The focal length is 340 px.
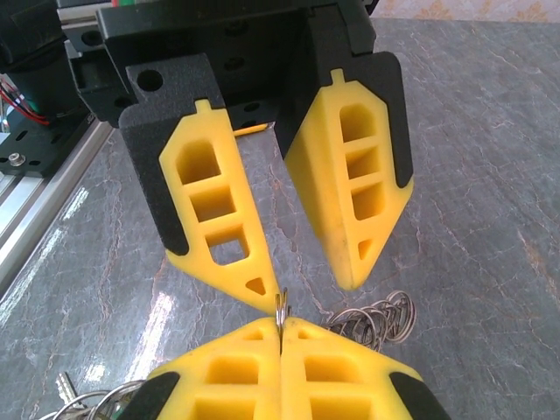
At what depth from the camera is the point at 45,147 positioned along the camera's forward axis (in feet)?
1.12

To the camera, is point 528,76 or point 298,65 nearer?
point 298,65

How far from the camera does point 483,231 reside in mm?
273

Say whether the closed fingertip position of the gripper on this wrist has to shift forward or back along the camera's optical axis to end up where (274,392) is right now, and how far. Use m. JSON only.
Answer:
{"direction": "back", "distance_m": 0.035}

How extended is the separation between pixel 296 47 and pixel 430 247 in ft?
0.69

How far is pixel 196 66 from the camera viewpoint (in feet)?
0.30

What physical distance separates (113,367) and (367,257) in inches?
7.92

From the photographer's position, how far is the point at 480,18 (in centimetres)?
48.8

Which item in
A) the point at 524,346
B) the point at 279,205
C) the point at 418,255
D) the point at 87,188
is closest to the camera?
the point at 524,346

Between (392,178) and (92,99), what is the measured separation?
0.317 feet

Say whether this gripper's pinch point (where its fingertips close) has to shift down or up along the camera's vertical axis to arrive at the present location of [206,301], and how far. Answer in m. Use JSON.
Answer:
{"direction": "down", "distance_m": 0.033}

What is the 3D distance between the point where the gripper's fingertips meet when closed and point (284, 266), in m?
0.17

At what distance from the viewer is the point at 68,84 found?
0.34 m

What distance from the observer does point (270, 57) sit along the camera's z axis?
10.9cm

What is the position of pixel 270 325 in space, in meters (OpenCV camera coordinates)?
(-0.003, 0.029, 0.085)

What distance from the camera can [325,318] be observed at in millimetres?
236

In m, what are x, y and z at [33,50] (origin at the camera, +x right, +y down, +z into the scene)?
(-0.219, -0.138, 0.298)

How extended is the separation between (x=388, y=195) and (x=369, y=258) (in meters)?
0.02

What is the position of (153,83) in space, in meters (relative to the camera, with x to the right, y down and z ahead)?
(-0.035, -0.033, 0.091)

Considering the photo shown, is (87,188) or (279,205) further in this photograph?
(87,188)

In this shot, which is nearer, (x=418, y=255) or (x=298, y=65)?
(x=298, y=65)

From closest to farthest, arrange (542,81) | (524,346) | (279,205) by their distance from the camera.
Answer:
1. (524,346)
2. (279,205)
3. (542,81)

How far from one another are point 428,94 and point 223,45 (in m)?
0.35

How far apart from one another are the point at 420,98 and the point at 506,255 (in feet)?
0.65

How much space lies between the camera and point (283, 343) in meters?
0.07

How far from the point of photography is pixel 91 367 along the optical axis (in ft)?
0.73

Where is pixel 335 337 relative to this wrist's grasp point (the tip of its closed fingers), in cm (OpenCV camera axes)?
(1.2, -0.5, -1.5)
